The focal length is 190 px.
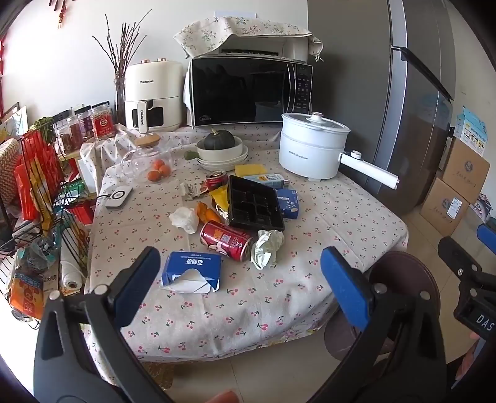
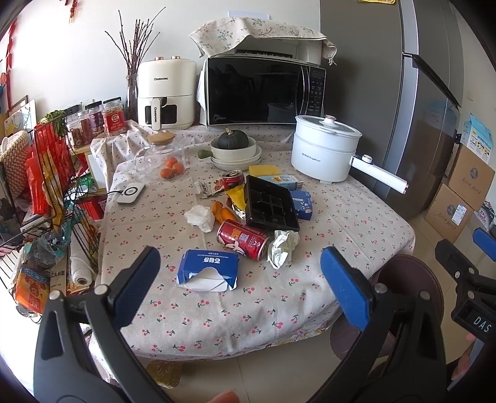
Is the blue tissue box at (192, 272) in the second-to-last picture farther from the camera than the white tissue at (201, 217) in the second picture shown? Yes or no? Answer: no
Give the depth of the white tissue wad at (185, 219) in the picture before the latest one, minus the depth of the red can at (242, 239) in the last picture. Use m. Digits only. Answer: 0.051
